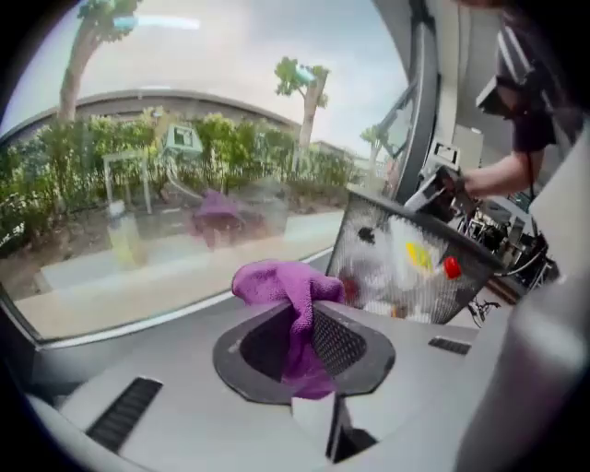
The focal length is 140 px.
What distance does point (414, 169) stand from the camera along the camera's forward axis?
28.84 inches

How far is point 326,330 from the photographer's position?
0.270ft
